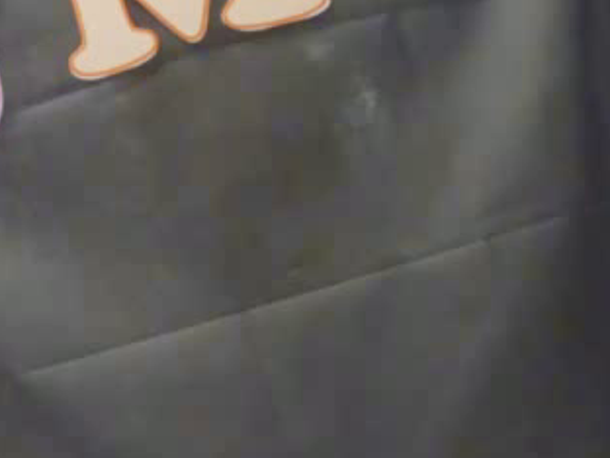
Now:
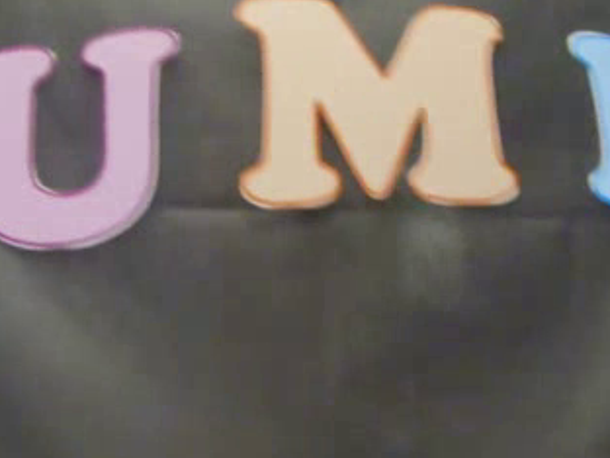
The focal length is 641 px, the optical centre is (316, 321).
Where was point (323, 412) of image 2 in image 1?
[210, 244]
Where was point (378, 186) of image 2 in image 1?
[193, 32]
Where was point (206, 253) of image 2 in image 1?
[63, 135]
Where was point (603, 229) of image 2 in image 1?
[430, 15]
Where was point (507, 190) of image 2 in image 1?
[318, 3]
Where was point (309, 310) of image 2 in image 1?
[167, 158]
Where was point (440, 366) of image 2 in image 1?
[305, 176]
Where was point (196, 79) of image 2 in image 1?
[11, 0]
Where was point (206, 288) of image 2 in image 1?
[72, 167]
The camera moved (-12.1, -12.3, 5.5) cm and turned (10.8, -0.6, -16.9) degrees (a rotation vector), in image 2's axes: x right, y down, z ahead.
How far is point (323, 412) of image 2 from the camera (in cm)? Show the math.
Same point in image 1: (210, 244)
Lens distortion: too large to triangulate
Depth ≈ 78.1 cm
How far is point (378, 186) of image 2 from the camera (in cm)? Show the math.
Same point in image 1: (193, 32)
Lens distortion: too large to triangulate
Depth ≈ 79.2 cm
